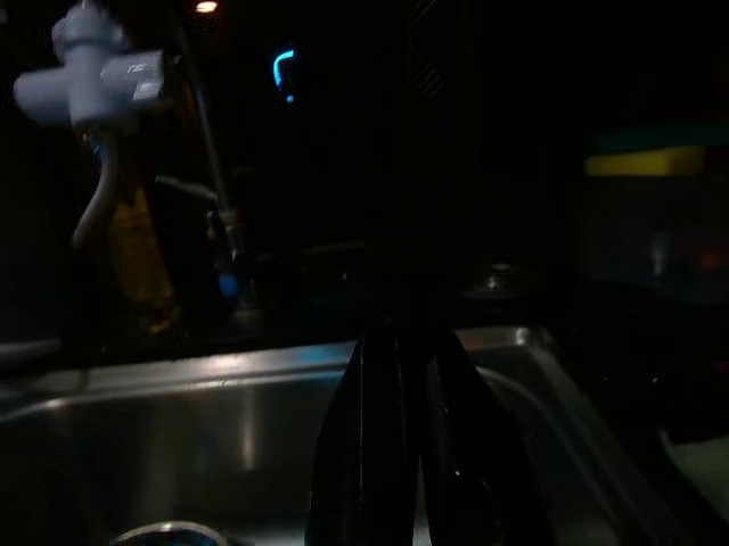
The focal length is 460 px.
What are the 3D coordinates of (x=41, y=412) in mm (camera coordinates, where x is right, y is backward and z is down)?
(-300, -429, 137)

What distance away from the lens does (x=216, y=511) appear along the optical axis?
0.45 meters

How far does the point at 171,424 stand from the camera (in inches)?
16.96

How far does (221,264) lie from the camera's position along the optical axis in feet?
1.34

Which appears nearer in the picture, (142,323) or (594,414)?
(594,414)

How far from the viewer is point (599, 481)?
25.3cm

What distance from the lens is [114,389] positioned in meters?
0.44

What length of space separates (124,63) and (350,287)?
31.5 centimetres

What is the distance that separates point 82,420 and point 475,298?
389 mm

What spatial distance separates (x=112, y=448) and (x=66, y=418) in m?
0.05

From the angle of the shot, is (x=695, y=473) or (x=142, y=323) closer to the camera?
(x=695, y=473)

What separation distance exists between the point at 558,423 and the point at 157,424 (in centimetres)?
35.0

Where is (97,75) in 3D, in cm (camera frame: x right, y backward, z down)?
(-14.1, -24.4, -10.2)

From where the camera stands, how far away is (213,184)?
0.44 meters

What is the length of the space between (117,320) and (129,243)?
0.09m

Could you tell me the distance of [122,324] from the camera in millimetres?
496

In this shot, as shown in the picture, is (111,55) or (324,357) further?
(324,357)

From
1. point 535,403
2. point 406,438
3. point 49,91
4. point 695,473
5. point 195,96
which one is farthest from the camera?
point 195,96

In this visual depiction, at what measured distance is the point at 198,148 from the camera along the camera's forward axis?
0.43 m

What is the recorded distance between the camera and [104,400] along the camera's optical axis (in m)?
0.43

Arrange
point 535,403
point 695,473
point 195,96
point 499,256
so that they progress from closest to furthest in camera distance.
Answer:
1. point 695,473
2. point 535,403
3. point 195,96
4. point 499,256

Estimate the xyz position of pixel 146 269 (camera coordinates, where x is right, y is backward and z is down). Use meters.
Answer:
(-0.224, -0.476, 0.003)

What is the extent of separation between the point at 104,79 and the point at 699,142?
457 mm
